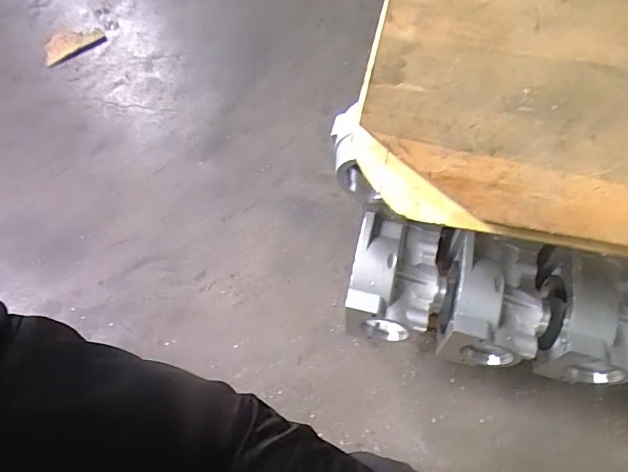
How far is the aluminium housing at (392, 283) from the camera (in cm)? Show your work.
Opposite edges: (407, 221), (383, 339)
True size: about 19.7 cm
Size in pixels = sqrt((407 - 383)^2 + (339 - 221)^2) = 120 px
Focal length: about 450 px
Distance = focal length * true size / size in pixels = 450 * 19.7 / 120 = 73.9 cm
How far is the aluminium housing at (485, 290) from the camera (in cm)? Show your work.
Opposite edges: (491, 235), (491, 366)
True size: about 20.7 cm
Size in pixels = 366 - 235 = 131 px
Distance = focal length * true size / size in pixels = 450 * 20.7 / 131 = 71.1 cm
